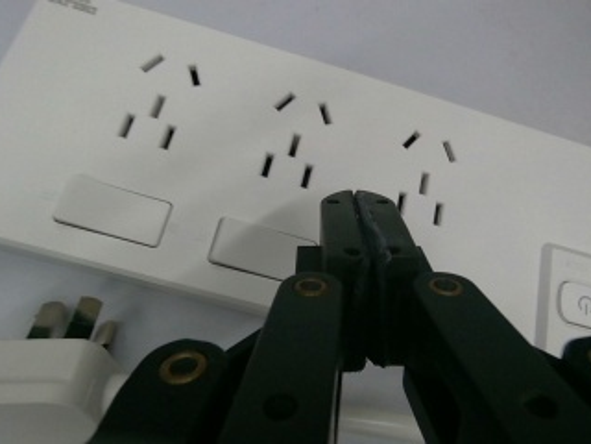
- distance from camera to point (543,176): 13.4 centimetres
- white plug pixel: (23,376)
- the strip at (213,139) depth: 12.6 centimetres
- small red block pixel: no small red block in this image
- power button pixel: (584,302)
